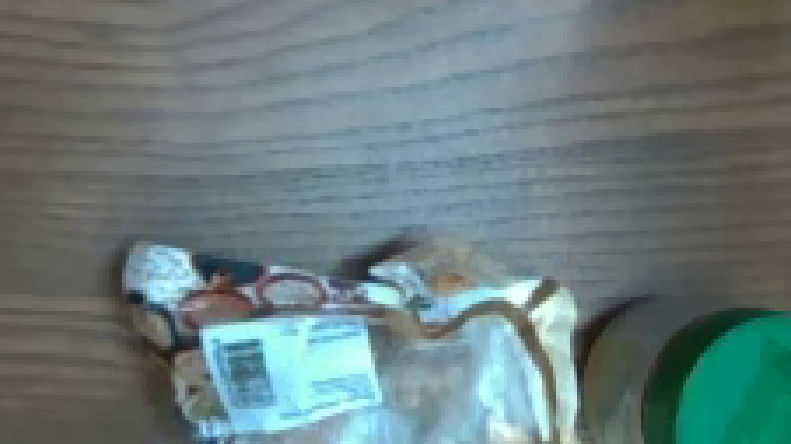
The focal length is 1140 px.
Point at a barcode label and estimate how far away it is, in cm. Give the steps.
Position in the image: (288, 361)
Opposite edges: (217, 384), (368, 353)
Apparent size = √((368 − 217)² + (384 − 353)²) = 154 px
True size ≈ 4.7 cm
Depth = focal length × true size / apparent size = 1140 × 4.7 / 154 = 34.8 cm
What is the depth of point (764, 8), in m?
0.419
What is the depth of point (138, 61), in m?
0.368
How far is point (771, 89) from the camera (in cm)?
42.3
